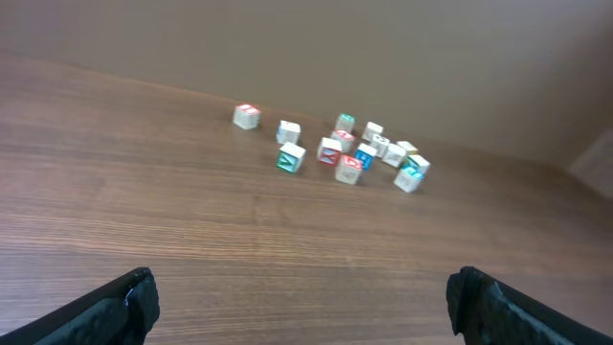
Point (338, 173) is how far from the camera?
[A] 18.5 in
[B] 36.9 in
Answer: [A]
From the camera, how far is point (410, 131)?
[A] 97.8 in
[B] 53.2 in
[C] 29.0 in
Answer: [C]
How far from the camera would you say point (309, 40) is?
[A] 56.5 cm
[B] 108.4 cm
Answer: [A]
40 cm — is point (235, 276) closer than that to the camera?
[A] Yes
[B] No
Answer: [A]
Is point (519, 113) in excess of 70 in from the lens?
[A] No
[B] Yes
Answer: [A]
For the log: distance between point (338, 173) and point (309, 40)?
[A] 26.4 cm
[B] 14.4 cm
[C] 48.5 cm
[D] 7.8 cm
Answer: [A]
